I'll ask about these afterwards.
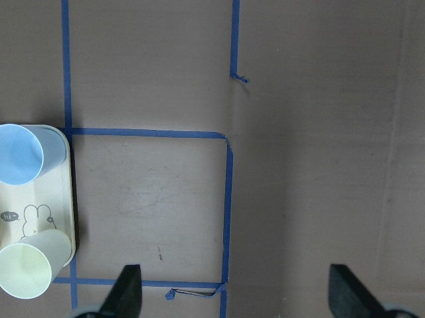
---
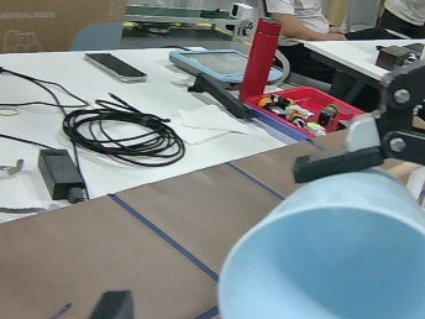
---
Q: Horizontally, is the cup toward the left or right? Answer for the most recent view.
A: Right
